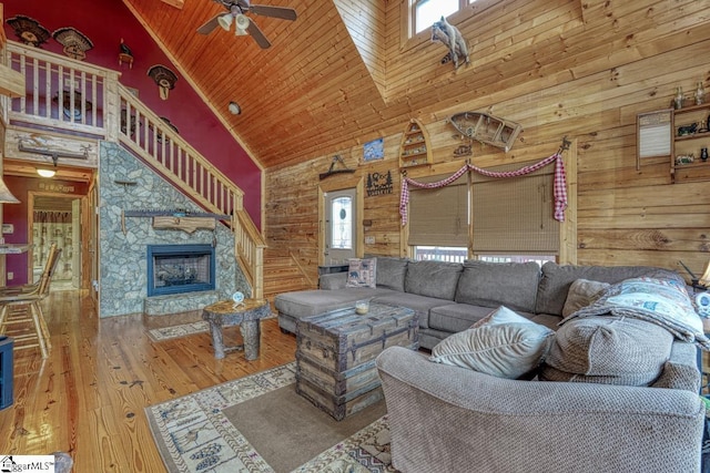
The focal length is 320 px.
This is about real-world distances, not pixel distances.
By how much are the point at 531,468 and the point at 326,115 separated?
538 cm

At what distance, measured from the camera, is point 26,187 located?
21.0 feet

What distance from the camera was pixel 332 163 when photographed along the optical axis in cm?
598

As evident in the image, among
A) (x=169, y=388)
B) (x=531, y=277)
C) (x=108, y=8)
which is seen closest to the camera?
(x=169, y=388)

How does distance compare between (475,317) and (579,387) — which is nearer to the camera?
(579,387)

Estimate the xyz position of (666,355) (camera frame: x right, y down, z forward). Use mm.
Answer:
(1034, 395, 1075)

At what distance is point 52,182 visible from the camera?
675 centimetres

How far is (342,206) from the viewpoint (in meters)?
5.92

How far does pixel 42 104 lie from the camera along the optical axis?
18.2 ft

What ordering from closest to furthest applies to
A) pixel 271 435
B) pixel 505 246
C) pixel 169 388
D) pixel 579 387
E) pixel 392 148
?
pixel 579 387
pixel 271 435
pixel 169 388
pixel 505 246
pixel 392 148

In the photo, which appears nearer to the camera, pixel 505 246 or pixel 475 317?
pixel 475 317

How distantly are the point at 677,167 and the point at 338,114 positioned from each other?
4229mm

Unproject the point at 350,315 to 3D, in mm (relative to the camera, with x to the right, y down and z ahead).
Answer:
(-41, 650, 2670)

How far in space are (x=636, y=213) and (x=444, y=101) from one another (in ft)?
8.04

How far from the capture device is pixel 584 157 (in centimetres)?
325

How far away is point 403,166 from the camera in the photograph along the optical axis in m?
4.81

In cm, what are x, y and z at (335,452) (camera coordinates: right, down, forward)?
(-11, 123, 184)

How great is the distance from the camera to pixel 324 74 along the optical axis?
489 centimetres

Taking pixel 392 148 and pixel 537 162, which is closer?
pixel 537 162

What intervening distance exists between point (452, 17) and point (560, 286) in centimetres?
329

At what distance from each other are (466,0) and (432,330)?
12.3ft

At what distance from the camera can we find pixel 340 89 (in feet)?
16.3

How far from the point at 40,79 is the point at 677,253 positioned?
30.0 feet
